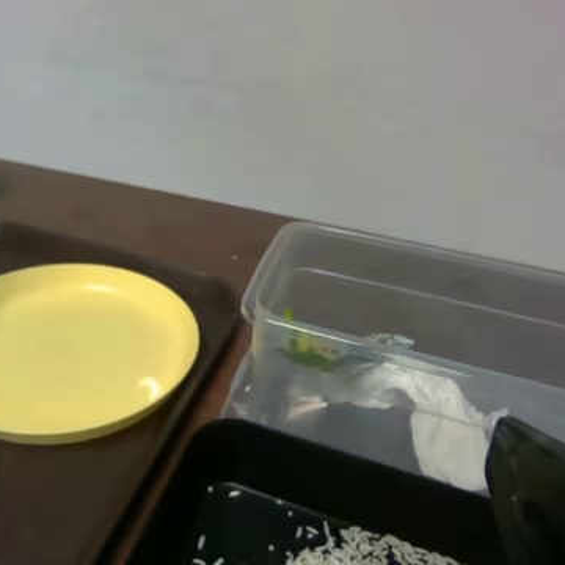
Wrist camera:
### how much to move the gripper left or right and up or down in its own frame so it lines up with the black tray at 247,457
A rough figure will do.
Go 1 cm right and 13 cm down.

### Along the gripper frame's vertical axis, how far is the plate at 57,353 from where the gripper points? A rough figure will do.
Go 13 cm down.

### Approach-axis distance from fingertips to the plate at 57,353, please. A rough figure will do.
23 cm.

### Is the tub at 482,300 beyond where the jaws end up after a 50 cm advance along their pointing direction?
No

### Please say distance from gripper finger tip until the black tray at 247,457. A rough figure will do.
approx 19 cm

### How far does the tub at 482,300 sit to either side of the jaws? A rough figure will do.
Looks like 17 cm right.

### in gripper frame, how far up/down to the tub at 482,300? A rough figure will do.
Move 8 cm down.

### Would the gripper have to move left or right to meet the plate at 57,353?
Going by the photo, left.

